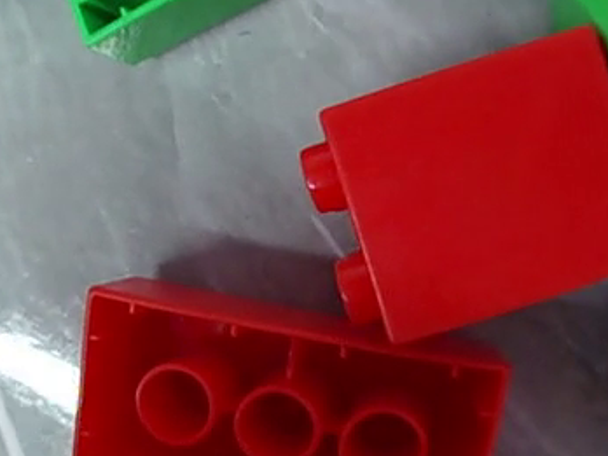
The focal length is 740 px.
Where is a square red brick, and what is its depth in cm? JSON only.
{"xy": [495, 182], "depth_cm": 9.0}
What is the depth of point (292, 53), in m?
0.126
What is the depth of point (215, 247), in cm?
12.9
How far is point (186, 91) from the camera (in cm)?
12.9
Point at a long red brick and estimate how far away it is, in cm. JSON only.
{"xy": [287, 418], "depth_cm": 11.0}
